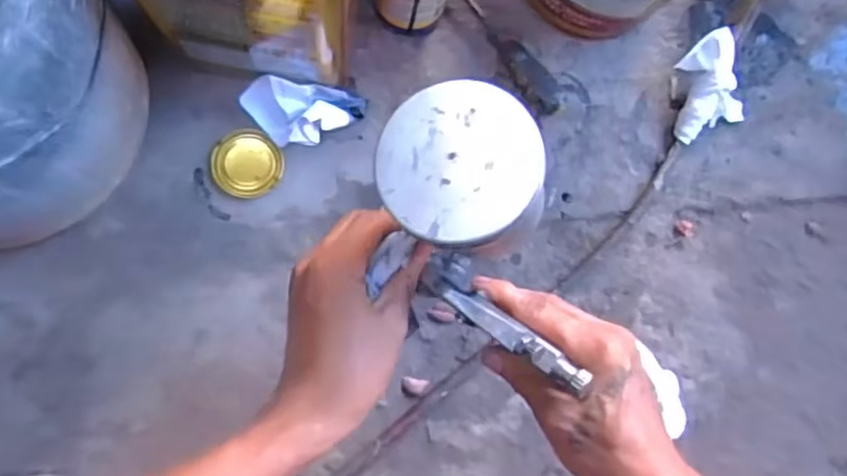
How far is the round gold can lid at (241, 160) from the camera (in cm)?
62.8
